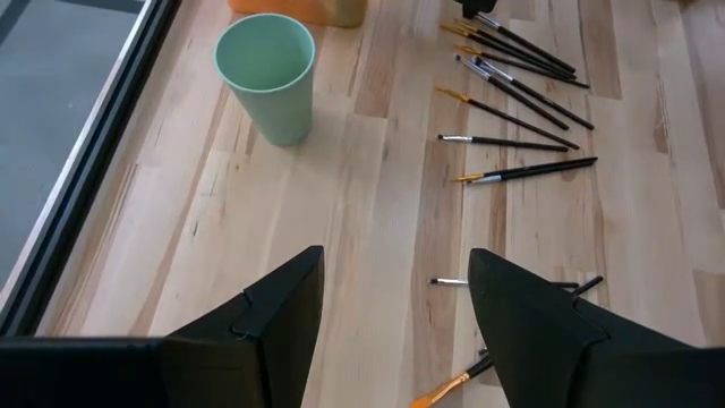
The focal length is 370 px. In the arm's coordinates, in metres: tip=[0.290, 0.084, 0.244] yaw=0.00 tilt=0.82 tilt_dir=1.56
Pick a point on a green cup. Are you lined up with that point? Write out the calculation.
Green cup: pixel (265, 45)
Going straight down, the gripper lands at: (376, 353)
Offset right in the image ≈ -0.101 m
Offset up in the image ≈ 0.251 m
Image right, in the arm's axes = (cos(yaw), sin(yaw)) = (cos(0.00), sin(0.00)) = (1.000, 0.000)
Image up, in the arm's axes = (-sin(yaw), cos(yaw)) = (0.000, 1.000)
Move = offset right × image right + offset up × image up = -0.101 × (1.000, 0.000) + 0.251 × (0.000, 1.000) = (-0.101, 0.251) m
Target = tip + move = (0.290, 0.084) + (-0.101, 0.251) = (0.189, 0.335) m
Distance to move = √((-0.101)² + 0.251²) = 0.271 m
Lined up (within 0.02 m)? 0.271 ≥ 0.02, so no
